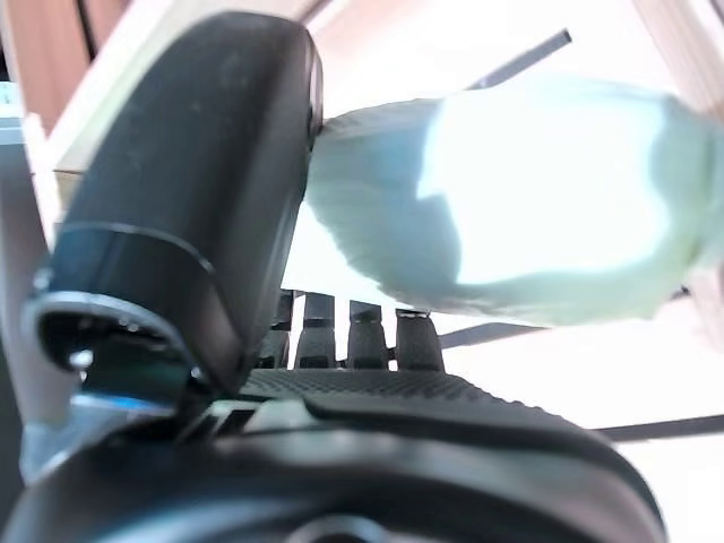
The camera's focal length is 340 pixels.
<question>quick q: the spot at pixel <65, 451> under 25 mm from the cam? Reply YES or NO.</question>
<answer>NO</answer>
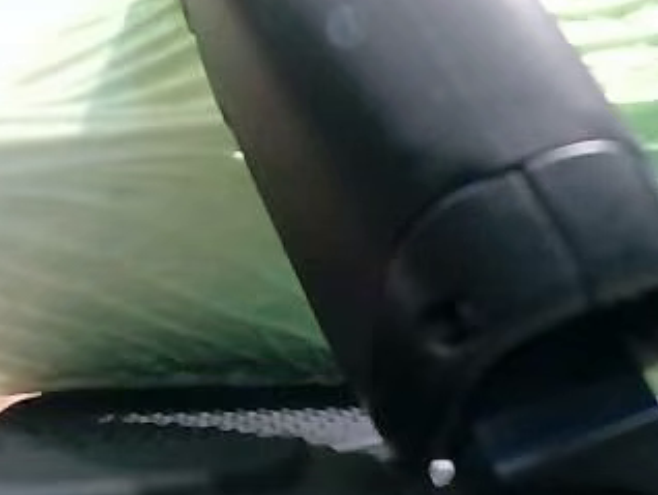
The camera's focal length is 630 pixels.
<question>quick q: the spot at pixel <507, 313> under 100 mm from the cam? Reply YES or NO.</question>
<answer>YES</answer>
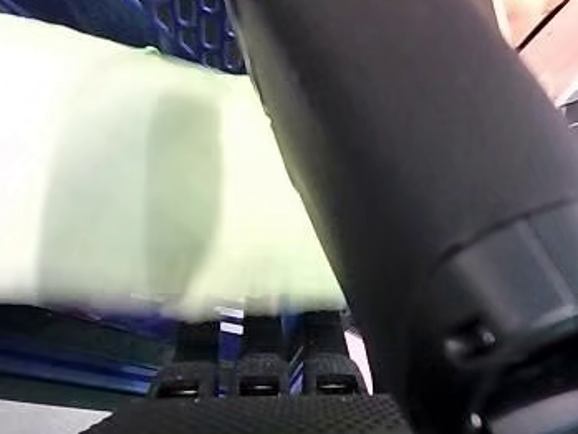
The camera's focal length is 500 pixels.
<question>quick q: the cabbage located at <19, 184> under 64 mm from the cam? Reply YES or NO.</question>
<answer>NO</answer>
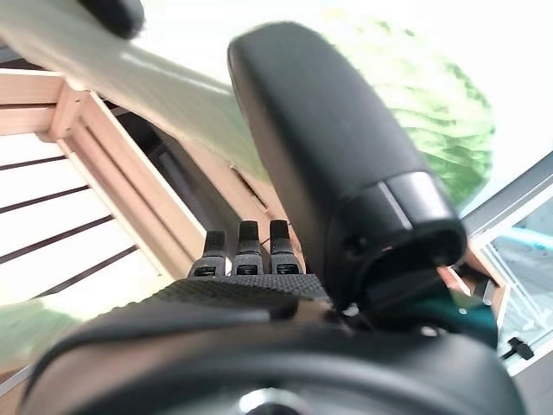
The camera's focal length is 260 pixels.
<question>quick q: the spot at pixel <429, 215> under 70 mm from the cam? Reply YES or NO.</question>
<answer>YES</answer>
